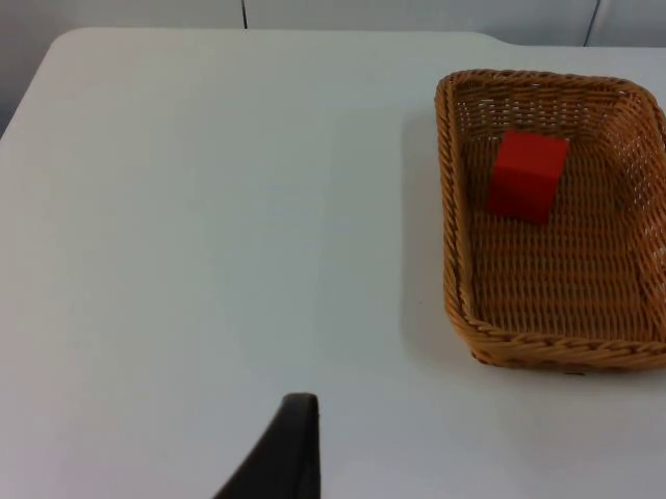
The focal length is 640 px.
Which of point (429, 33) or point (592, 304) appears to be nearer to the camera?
point (592, 304)

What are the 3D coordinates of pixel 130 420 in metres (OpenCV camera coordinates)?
(-0.134, 0.104, 0.419)

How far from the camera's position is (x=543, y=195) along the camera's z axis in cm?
49.5

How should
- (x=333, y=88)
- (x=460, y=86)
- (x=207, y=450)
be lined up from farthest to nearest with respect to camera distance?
(x=333, y=88) > (x=460, y=86) > (x=207, y=450)

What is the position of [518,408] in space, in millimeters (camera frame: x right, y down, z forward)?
(122, 99, 432)

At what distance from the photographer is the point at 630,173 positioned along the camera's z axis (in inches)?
21.36

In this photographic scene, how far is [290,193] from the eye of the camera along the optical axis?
1.838 feet

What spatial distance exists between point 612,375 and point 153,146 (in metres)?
0.434

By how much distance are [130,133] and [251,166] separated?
4.90 inches

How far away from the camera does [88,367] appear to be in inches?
17.47

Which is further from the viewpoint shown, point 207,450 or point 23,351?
point 23,351

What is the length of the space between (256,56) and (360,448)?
18.09 inches

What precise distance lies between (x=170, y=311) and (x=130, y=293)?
36 mm

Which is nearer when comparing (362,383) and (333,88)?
(362,383)

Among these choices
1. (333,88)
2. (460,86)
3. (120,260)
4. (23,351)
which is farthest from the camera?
(333,88)

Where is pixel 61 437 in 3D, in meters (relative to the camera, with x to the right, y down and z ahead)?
(-0.175, 0.112, 0.411)

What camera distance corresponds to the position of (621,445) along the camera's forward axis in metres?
0.417

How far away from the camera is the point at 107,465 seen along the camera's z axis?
39.9cm

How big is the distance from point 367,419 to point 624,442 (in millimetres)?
167

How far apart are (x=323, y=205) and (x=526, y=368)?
217mm

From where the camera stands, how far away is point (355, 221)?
1.773ft

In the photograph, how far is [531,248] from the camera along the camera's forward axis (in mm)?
506

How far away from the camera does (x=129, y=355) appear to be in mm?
451
